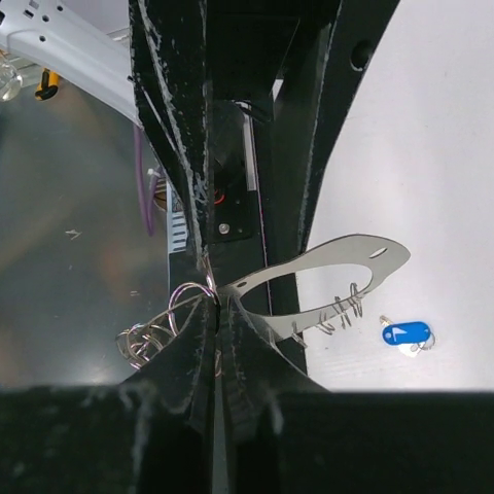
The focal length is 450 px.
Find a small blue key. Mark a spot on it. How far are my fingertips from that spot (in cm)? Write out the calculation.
Where the fingertips would meet: at (219, 304), depth ≈ 14.9 cm
Small blue key: at (406, 333), depth ≈ 47.6 cm
Forward = object depth − fingertip depth = 47.6 − 14.9 = 32.7 cm
Right of the fingertips ≈ 19.8 cm
Down from the fingertips ≈ 7.2 cm
Straight-line distance = √(forward² + right² + down²) = √(32.7² + 19.8² + 7.2²) = 38.9 cm
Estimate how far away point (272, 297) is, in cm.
53.5
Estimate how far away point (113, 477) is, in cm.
2.9
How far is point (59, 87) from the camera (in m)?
0.75
